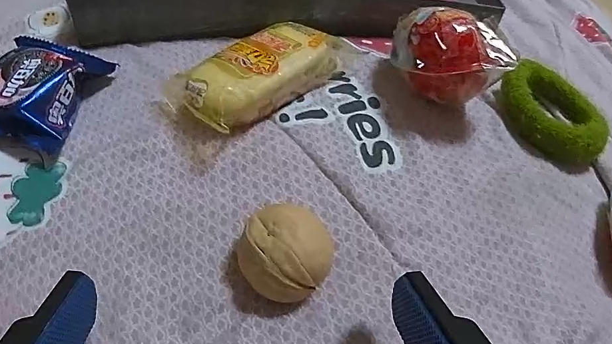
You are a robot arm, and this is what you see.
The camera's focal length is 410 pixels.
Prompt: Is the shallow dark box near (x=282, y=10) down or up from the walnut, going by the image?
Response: Up.

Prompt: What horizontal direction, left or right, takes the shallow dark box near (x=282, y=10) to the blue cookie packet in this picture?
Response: Left.

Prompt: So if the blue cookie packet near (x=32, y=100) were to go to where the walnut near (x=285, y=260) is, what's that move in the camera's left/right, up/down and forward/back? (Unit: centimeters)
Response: 11.1 centimetres to the right / 6.0 centimetres down / 4.0 centimetres back.

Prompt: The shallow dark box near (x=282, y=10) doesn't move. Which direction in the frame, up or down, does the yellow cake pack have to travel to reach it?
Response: Up.

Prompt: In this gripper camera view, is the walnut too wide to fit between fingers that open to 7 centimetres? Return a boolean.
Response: False

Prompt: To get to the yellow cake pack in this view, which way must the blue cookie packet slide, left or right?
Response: Right.

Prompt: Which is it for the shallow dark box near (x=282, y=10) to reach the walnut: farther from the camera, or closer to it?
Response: Closer.

